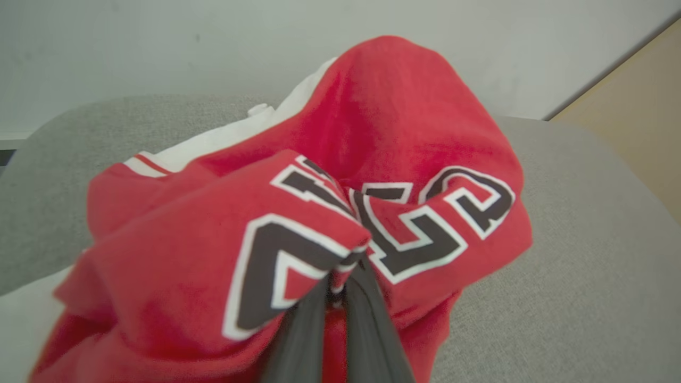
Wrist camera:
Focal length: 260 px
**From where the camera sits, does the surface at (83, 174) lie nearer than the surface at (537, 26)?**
yes

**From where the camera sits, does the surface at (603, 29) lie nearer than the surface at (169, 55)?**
no

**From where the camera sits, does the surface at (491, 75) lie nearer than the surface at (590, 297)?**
no

